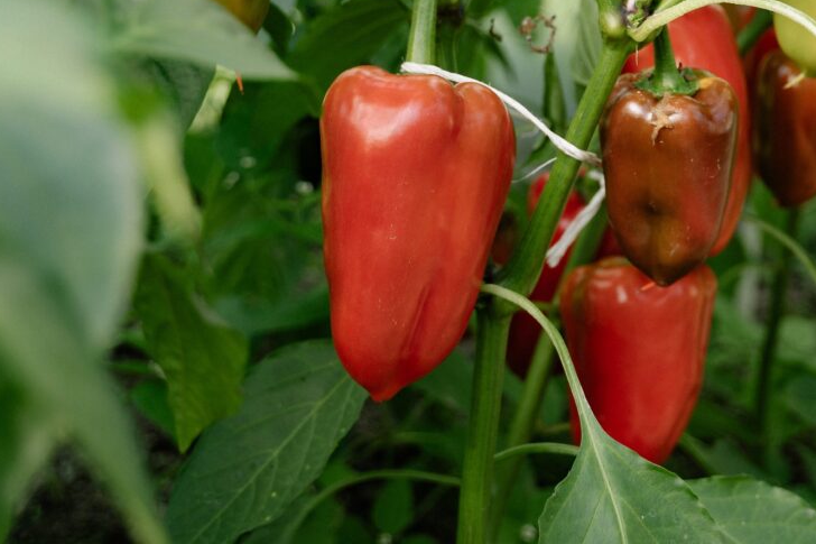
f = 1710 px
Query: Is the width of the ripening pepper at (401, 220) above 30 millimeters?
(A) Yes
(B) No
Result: A
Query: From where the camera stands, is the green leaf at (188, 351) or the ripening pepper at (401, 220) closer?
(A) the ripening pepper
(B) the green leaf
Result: A
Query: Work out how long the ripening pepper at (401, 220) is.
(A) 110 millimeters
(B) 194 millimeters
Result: A
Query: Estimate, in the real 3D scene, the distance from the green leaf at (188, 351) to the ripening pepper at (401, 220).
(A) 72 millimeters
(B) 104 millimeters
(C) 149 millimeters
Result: C
